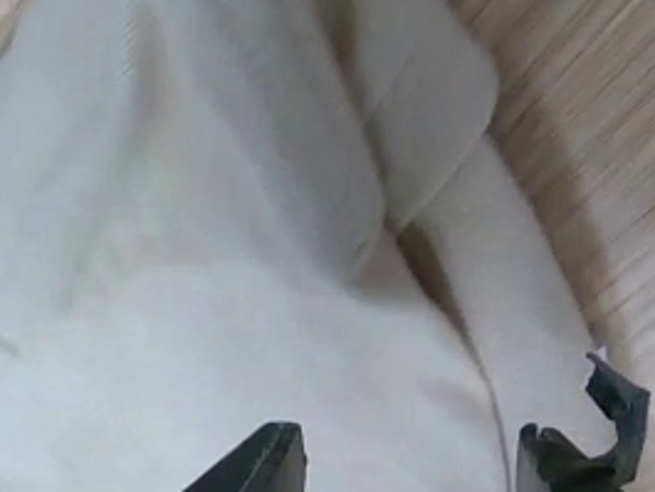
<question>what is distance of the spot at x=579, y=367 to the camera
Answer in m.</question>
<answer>Its depth is about 0.176 m.</answer>
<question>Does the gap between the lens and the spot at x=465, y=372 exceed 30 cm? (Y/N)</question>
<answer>N</answer>
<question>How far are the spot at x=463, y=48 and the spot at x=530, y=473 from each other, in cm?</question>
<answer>Estimated: 6.8 cm.</answer>
